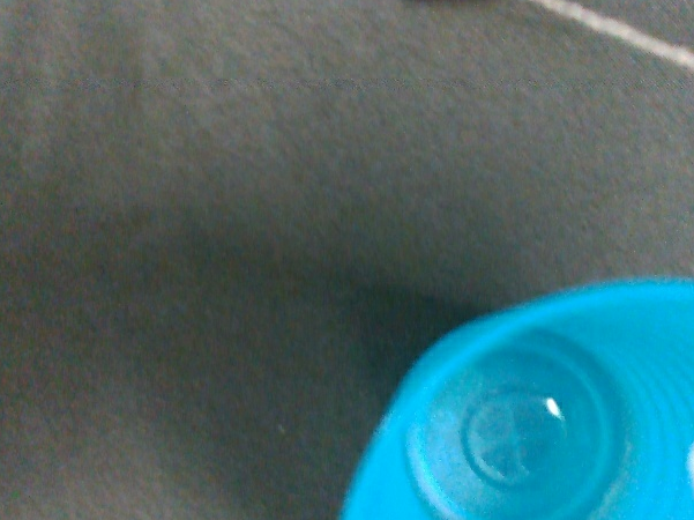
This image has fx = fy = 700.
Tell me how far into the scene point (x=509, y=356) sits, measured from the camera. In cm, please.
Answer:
16.6 centimetres
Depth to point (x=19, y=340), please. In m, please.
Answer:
0.172 metres
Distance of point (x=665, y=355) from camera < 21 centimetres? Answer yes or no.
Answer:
yes
